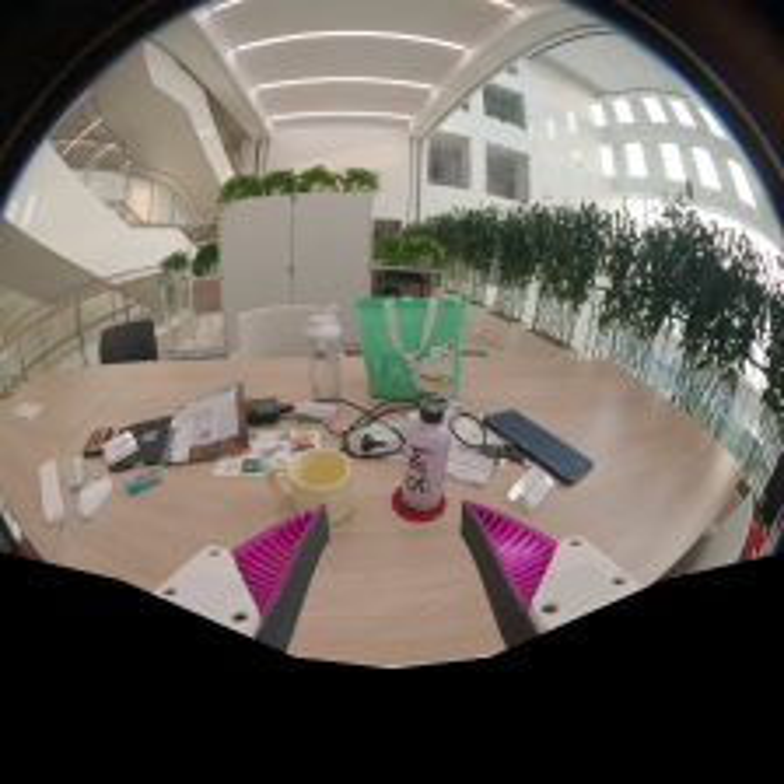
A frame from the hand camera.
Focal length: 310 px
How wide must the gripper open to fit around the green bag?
10 inches or so.
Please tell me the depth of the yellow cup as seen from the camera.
Estimated at 18 inches.
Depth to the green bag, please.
Around 29 inches.
